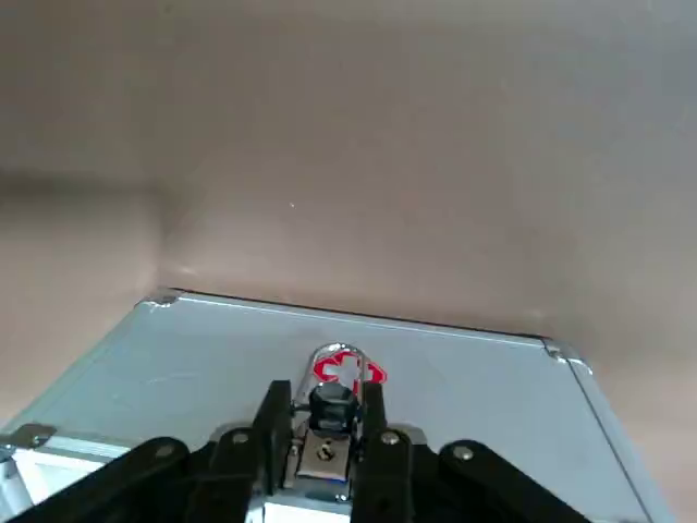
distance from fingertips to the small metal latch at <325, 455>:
2cm.
